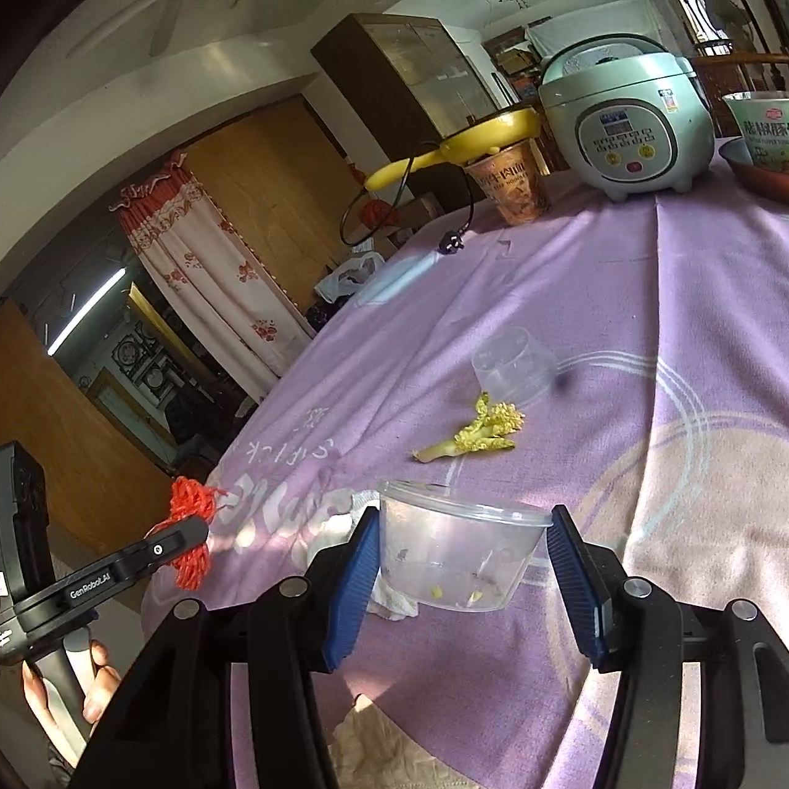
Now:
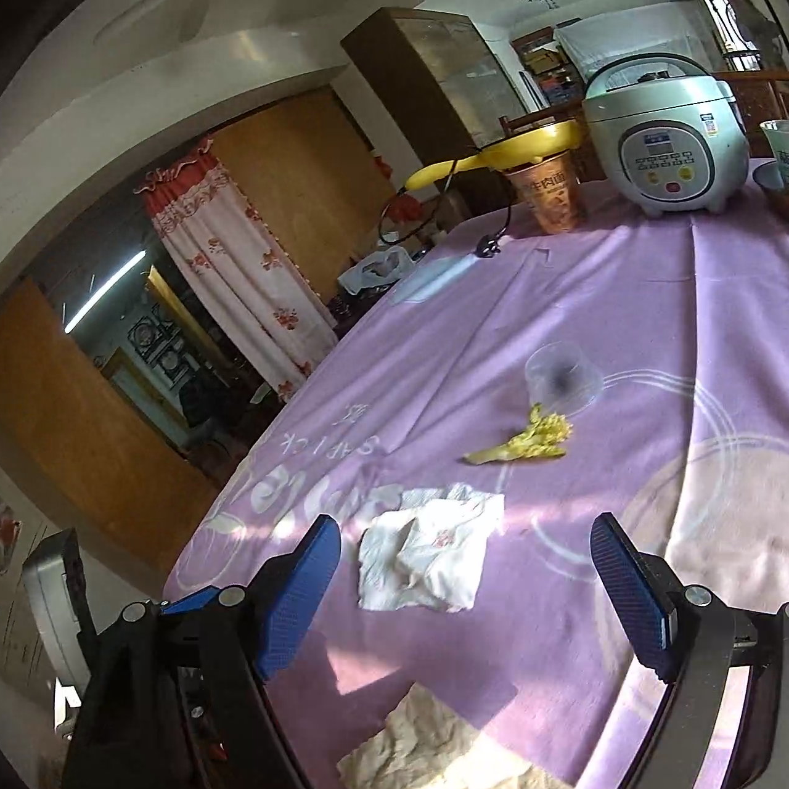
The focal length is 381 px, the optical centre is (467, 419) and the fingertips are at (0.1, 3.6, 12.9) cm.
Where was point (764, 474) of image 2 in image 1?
[738, 457]
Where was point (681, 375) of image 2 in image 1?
[642, 354]
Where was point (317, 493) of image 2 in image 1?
[275, 500]
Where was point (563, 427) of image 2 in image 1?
[512, 417]
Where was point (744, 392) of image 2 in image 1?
[714, 369]
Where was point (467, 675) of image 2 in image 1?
[412, 688]
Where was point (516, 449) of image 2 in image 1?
[463, 443]
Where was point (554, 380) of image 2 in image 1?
[504, 368]
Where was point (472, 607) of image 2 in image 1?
[417, 615]
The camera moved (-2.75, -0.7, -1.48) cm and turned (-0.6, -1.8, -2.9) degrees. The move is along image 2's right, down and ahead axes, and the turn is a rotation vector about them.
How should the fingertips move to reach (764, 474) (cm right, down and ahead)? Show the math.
Same point in image 1: (738, 457)
Lens distortion: too large to triangulate
Depth ≈ 15.4 cm
Right of the camera ≈ 15.6 cm
Down from the camera ≈ 2.9 cm
From the fingertips = (right, down, depth) - fingertips = (15.6, 2.9, 15.4) - (0.1, 3.6, 12.9) = (15.5, -0.7, 2.5) cm
Between the fingers? no
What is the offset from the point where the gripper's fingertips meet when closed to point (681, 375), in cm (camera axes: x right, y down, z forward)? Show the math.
Same point in image 1: (642, 354)
Lens distortion: too large to triangulate
Depth ≈ 22.8 cm
Right of the camera ≈ 14.5 cm
Down from the camera ≈ -3.0 cm
From the fingertips = (right, down, depth) - fingertips = (14.5, -3.0, 22.8) - (0.1, 3.6, 12.9) = (14.4, -6.6, 9.9) cm
Between the fingers? no
